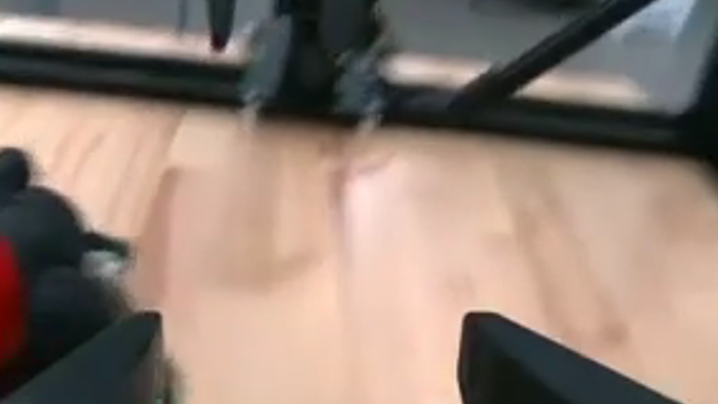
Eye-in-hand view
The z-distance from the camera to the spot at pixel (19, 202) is 23.8 cm.
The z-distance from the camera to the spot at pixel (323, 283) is 55.4 cm.
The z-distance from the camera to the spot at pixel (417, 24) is 367.7 cm.
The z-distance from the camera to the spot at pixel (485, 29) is 369.1 cm.
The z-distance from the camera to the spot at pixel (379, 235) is 61.5 cm.
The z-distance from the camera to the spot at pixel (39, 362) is 19.6 cm.
